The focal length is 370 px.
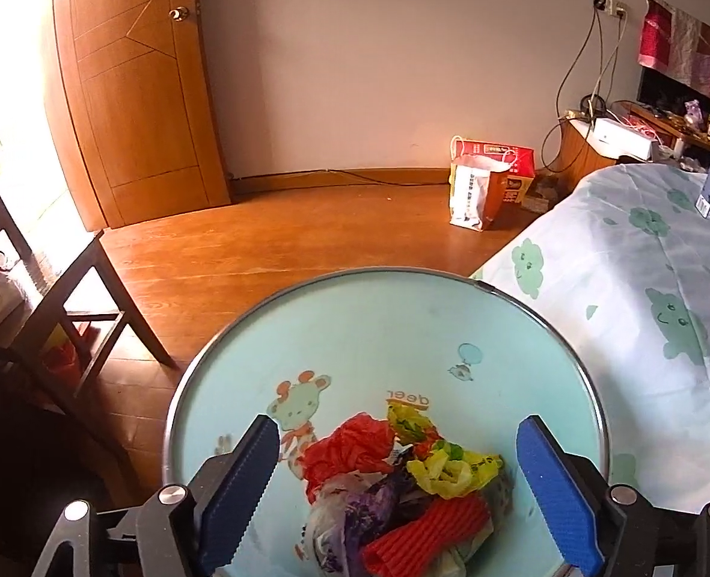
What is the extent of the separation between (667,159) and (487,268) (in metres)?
1.34

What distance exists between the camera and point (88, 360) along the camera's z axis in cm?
102.2

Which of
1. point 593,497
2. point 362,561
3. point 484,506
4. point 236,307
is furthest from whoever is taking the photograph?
point 236,307

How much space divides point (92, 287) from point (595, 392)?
5.589ft

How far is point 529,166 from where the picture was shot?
135.8 cm

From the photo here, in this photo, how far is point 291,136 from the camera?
1.62m

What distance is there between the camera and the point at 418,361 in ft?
0.93

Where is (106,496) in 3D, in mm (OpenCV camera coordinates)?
(-664, 503, 685)

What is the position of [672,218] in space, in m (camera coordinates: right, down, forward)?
(0.327, -0.085, 0.279)

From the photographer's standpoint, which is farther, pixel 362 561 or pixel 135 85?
pixel 135 85

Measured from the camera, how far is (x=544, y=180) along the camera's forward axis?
5.257 ft

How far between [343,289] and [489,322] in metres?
0.10

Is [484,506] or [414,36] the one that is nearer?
[484,506]

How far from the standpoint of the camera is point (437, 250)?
1.32 m

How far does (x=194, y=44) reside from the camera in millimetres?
1200

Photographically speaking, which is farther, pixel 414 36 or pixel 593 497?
pixel 414 36

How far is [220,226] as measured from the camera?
5.183 feet

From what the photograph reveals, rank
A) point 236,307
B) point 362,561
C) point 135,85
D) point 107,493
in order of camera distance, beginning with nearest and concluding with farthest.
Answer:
point 362,561 < point 107,493 < point 236,307 < point 135,85

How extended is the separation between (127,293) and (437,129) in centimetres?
140.5

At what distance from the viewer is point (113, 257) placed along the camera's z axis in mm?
1533

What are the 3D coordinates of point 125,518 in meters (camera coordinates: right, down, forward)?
(-0.057, 0.051, 0.063)

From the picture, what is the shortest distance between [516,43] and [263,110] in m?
1.15

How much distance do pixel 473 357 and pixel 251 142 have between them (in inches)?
66.05
